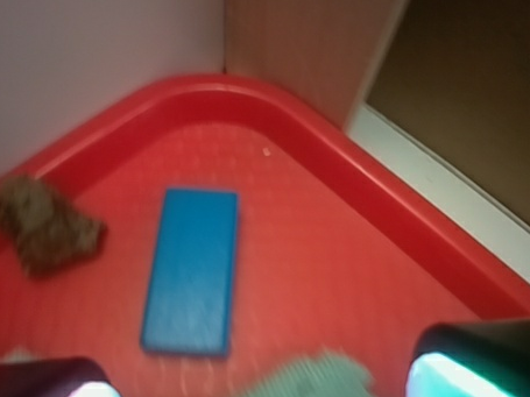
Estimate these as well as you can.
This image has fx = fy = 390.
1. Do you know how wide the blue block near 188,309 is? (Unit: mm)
around 29 millimetres
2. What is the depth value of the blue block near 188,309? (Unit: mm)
around 138 millimetres
